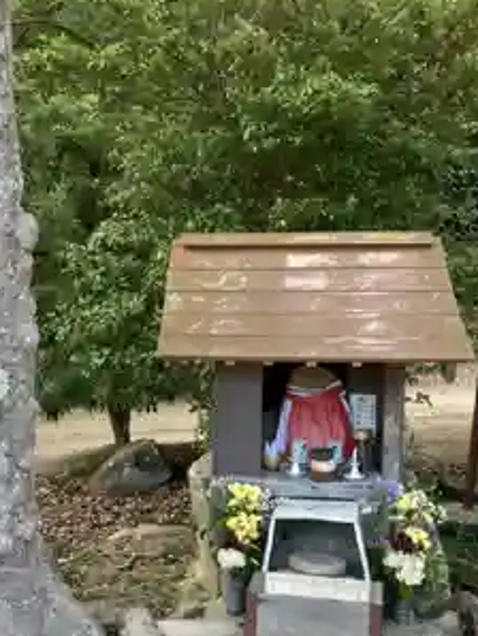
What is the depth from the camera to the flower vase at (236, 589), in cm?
619.5
